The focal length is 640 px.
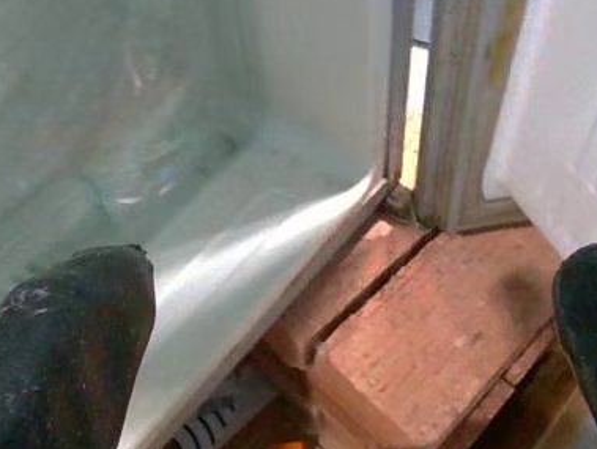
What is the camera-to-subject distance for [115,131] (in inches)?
13.21

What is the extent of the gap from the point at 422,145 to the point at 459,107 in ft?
0.141

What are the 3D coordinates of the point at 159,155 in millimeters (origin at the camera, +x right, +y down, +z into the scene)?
(-79, -40, 372)

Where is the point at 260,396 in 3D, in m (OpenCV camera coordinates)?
(-0.032, 0.149, 0.554)

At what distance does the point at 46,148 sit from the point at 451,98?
0.200 metres

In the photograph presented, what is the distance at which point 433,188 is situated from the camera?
0.383 meters

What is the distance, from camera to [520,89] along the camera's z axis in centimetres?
29.9

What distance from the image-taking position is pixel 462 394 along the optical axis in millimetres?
378

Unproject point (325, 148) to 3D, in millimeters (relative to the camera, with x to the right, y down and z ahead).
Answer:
(18, -47, 404)

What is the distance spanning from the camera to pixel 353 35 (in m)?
0.330

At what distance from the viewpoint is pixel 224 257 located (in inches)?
14.77

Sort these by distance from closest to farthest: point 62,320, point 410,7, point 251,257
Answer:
1. point 62,320
2. point 410,7
3. point 251,257

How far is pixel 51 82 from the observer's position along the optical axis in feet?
0.948

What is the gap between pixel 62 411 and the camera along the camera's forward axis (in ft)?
0.225

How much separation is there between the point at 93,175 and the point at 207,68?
0.088 meters

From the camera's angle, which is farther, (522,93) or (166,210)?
(166,210)

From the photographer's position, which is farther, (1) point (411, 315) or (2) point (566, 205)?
(1) point (411, 315)

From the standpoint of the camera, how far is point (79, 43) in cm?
29.0

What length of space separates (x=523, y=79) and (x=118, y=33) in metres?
0.190

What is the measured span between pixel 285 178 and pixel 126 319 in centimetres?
32.0

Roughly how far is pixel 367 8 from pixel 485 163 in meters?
0.107

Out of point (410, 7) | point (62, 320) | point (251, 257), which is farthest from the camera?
point (251, 257)

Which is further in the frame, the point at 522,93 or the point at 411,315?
the point at 411,315
